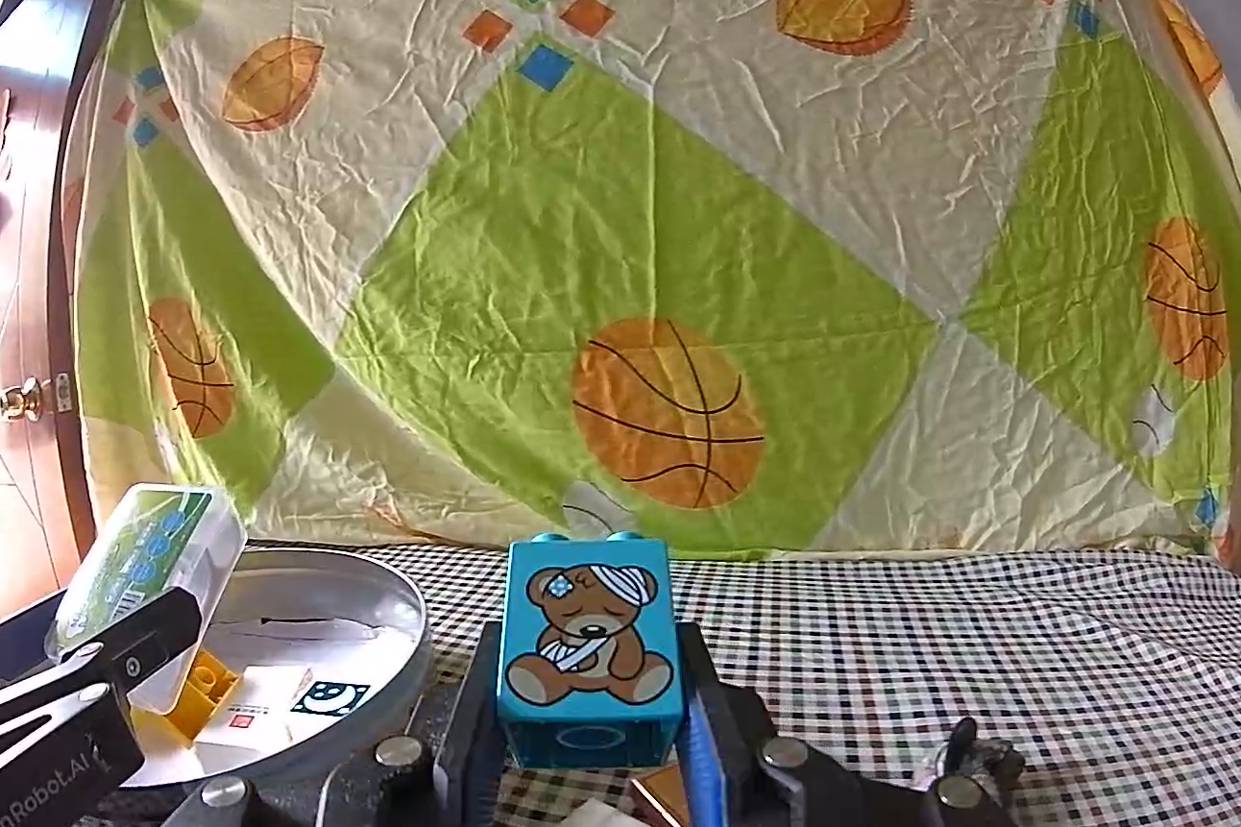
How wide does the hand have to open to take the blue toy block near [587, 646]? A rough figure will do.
Approximately 3 cm.
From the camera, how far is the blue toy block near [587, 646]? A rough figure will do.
Approximately 10 cm.
